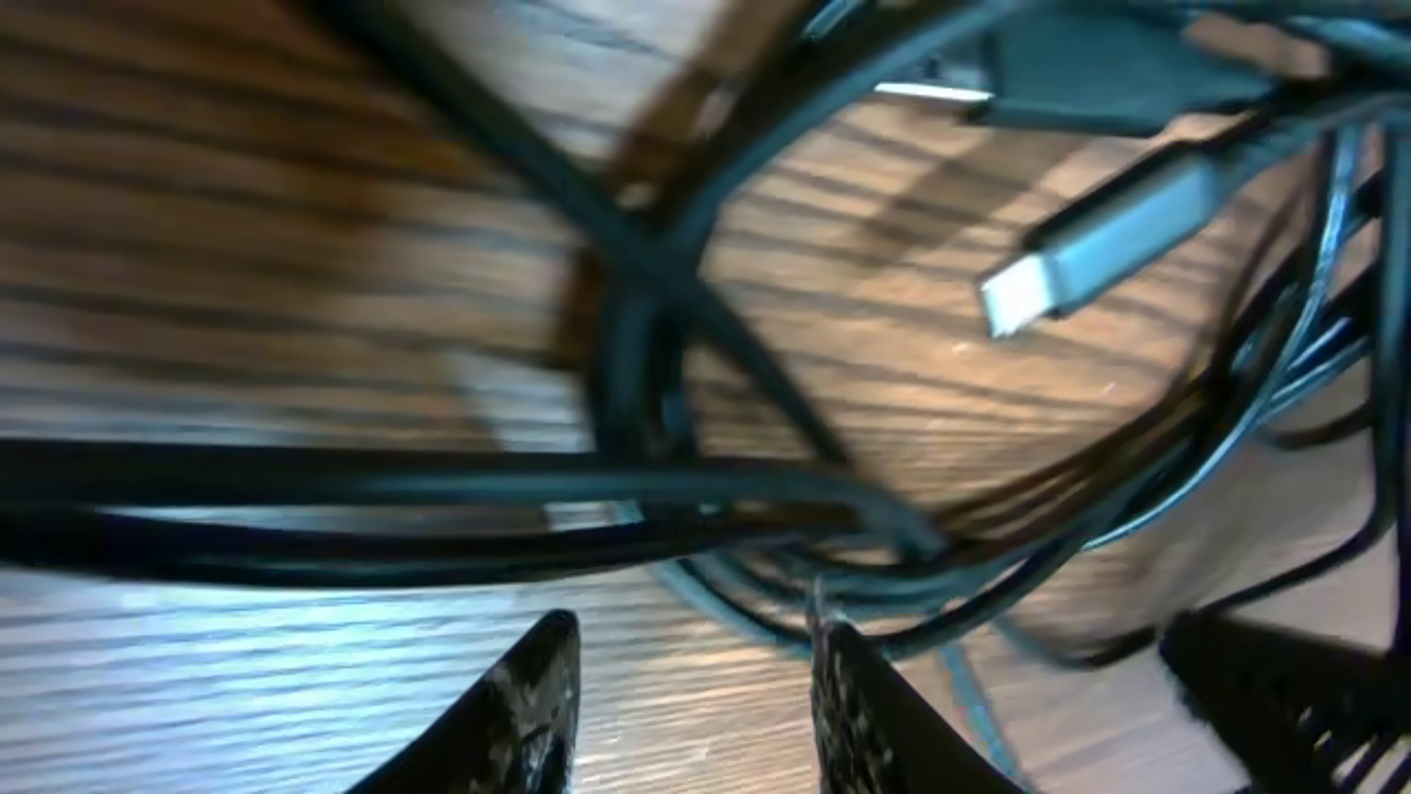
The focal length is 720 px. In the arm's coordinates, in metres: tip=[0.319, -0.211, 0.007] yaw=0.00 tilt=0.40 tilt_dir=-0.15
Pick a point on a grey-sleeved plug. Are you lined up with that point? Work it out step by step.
Grey-sleeved plug: at (1143, 212)
Spot straight below the gripper: (667, 586)
Offset right in the picture ~ 0.068 m
Offset up in the picture ~ 0.051 m
Picture right, in the arm's axes = (cos(yaw), sin(yaw)) = (cos(0.00), sin(0.00)) = (1.000, 0.000)
Picture up, in the arm's axes = (-sin(yaw), cos(yaw)) = (0.000, 1.000)
Move = offset right * picture right + offset up * picture up = 0.068 * (1.000, 0.000) + 0.051 * (0.000, 1.000) = (0.068, 0.051) m
Goal = tip + move = (0.319, -0.211) + (0.068, 0.051) = (0.387, -0.160) m
Distance to move = sqrt(0.068**2 + 0.051**2) = 0.085 m
Lined up (within 0.02 m)? 0.085 >= 0.02, so no
